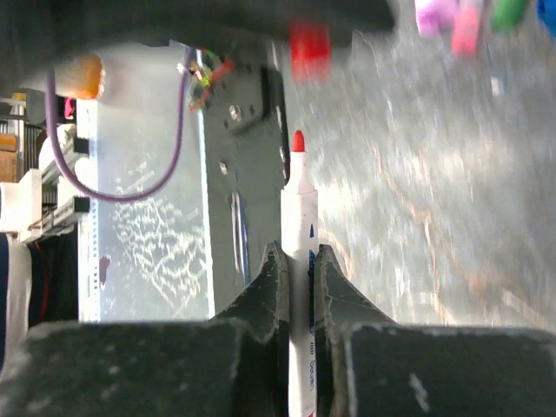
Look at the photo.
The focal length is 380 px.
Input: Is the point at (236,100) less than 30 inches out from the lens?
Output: yes
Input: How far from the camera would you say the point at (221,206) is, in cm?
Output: 37.3 centimetres
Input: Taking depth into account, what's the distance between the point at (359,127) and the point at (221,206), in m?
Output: 0.169 metres
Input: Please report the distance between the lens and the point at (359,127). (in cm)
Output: 25.7 centimetres
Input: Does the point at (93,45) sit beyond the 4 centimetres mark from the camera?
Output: yes
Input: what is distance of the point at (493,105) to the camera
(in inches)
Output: 7.5 inches
